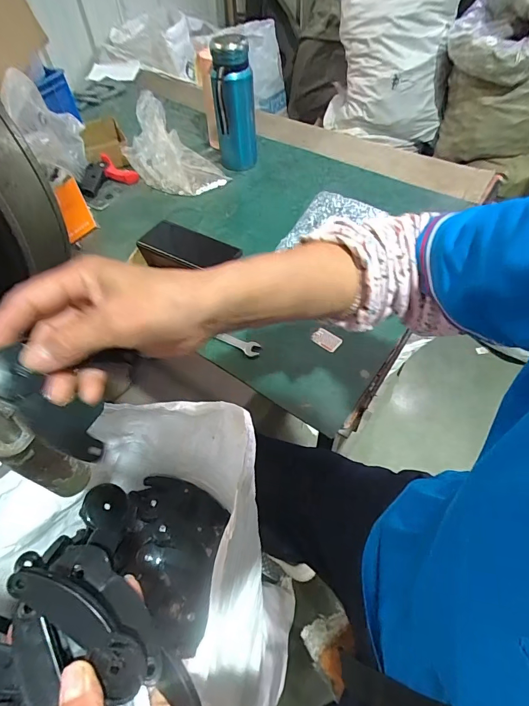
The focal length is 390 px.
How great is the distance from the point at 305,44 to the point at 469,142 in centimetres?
69.5

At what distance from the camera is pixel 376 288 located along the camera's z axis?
305 mm

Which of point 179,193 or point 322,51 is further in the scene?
point 322,51

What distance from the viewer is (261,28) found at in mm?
1123

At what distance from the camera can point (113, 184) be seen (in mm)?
721

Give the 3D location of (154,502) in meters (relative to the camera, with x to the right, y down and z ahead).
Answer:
(-0.165, 0.226, 0.588)

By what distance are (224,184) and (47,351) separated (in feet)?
2.04

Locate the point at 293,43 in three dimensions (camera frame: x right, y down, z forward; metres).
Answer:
(0.106, -1.128, 1.423)

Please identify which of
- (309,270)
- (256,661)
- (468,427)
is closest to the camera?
(309,270)

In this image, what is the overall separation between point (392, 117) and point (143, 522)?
1427mm

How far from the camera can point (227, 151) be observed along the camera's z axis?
759 millimetres

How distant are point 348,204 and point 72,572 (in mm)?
634

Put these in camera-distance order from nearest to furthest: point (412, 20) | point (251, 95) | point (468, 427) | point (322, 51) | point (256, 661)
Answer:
point (256, 661), point (251, 95), point (412, 20), point (468, 427), point (322, 51)

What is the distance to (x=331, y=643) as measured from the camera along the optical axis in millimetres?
476

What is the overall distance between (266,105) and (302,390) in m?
1.36

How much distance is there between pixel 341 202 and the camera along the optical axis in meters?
0.67

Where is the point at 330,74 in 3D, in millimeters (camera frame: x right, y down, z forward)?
(301, -1260, 1767)

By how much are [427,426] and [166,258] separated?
1.02 meters

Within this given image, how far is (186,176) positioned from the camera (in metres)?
0.73

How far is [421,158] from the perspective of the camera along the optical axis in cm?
84.7

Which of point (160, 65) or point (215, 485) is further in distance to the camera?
point (160, 65)

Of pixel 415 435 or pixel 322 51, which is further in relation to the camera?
pixel 322 51

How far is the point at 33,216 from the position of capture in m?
0.46
